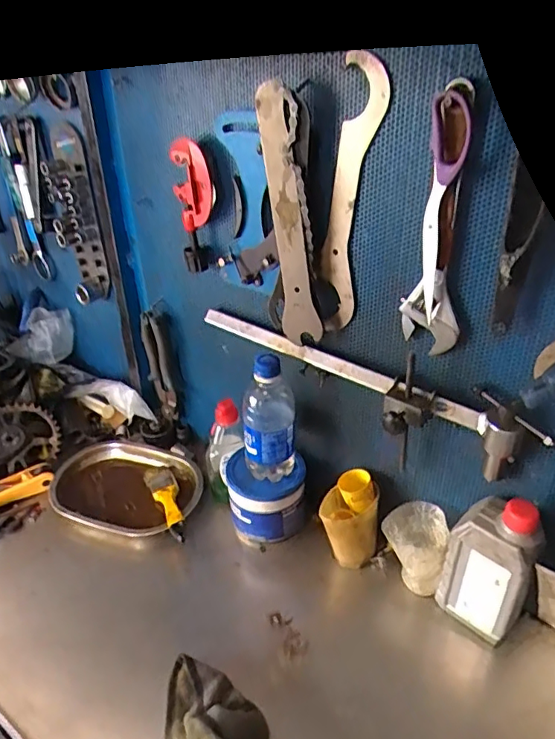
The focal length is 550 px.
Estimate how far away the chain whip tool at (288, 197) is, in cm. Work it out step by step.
Edges: (272, 78), (301, 344)
Real size across the view ≈ 27.6 cm
Size in the image = √((301 − 272)² + (344 − 78)²) = 268 px
Depth = focal length × real size ÷ size in the image = 550 × 27.6 ÷ 268 = 56.6 cm
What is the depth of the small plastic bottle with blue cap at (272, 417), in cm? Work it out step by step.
Edges: (269, 353), (269, 480)
Real size across the view ≈ 15.4 cm
Size in the image = 480 − 353 = 127 px
Depth = focal length × real size ÷ size in the image = 550 × 15.4 ÷ 127 = 66.7 cm
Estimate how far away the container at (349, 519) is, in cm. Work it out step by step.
Edges: (354, 468), (350, 569)
Real size across the view ≈ 12.6 cm
Size in the image = √((354 − 350)² + (569 − 468)²) = 101 px
Depth = focal length × real size ÷ size in the image = 550 × 12.6 ÷ 101 = 68.6 cm
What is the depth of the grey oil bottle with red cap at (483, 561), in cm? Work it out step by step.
Edges: (521, 498), (476, 635)
Real size across the view ≈ 15.4 cm
Size in the image = √((521 − 476)² + (635 − 498)²) = 144 px
Depth = focal length × real size ÷ size in the image = 550 × 15.4 ÷ 144 = 58.8 cm
